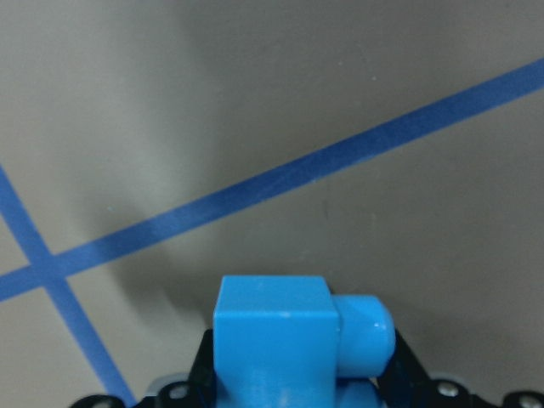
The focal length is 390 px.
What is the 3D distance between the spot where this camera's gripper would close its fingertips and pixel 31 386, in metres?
0.118

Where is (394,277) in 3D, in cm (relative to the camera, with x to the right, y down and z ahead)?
(4.7, 2.8, 15.5)

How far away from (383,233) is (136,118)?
3.95 inches

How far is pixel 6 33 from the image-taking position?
5.20 inches

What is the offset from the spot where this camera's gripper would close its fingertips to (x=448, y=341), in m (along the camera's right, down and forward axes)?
(0.060, -0.001, 0.003)

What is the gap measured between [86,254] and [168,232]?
0.034m

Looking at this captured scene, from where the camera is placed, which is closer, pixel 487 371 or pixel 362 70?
pixel 362 70

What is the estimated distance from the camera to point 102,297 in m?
0.157

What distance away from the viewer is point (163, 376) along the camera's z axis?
16.1 centimetres

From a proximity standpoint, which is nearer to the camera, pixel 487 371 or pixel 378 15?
pixel 378 15

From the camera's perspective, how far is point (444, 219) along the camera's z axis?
0.150 metres

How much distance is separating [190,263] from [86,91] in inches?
2.85

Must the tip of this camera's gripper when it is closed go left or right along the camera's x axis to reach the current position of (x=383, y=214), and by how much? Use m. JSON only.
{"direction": "right", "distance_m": 0.029}

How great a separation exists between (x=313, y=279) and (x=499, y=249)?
0.250 feet

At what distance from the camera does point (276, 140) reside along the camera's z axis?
142 millimetres

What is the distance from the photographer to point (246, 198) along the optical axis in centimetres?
14.7

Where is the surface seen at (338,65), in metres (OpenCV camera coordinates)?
(0.022, -0.048, 0.136)

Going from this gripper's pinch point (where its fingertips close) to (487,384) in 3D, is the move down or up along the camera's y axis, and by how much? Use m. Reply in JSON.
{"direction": "down", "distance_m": 0.019}

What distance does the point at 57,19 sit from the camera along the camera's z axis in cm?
13.1

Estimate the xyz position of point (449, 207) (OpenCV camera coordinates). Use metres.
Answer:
(0.066, 0.001, 0.149)

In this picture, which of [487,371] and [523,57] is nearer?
[523,57]

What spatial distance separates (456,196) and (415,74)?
1.88 inches

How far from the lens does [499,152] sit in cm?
14.4

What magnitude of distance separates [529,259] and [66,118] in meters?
0.182

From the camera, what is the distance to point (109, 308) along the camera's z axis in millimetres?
158
